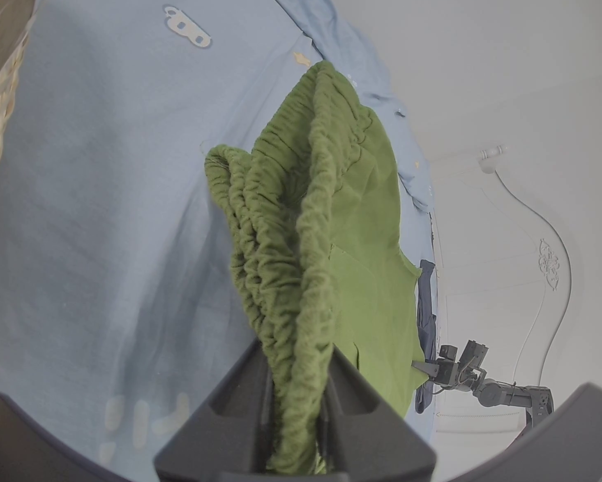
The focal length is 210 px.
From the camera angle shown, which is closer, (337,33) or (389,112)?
(337,33)

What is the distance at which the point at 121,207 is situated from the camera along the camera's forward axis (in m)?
0.075

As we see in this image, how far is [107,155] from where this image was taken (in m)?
0.070

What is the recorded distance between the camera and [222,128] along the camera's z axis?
4.91 inches

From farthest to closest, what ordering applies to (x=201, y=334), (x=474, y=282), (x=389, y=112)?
(x=474, y=282) > (x=389, y=112) > (x=201, y=334)

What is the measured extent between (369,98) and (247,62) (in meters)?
0.362

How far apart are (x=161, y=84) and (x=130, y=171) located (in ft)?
0.201

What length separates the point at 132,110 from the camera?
0.078 meters

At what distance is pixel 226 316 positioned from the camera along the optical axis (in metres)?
0.110

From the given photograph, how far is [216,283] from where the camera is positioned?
0.108 m

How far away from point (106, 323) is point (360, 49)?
0.607 metres

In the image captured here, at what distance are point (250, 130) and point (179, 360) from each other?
154 millimetres

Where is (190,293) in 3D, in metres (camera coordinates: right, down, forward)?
(-0.054, 0.026, 0.096)

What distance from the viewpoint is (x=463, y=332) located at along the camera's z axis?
30.13 inches

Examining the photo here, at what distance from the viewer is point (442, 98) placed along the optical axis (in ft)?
3.780

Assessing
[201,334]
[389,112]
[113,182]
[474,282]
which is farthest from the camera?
[474,282]

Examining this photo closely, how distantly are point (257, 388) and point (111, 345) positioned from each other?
0.062 meters

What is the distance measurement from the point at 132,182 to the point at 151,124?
0.035 metres

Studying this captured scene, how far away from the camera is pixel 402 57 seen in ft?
3.201

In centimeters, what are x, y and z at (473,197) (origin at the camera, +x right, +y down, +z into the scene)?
(92.5, -21.7, 94.2)

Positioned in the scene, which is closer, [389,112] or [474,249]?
[389,112]

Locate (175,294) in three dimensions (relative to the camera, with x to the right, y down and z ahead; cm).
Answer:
(-5.8, 2.6, 9.0)

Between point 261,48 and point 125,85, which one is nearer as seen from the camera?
point 125,85
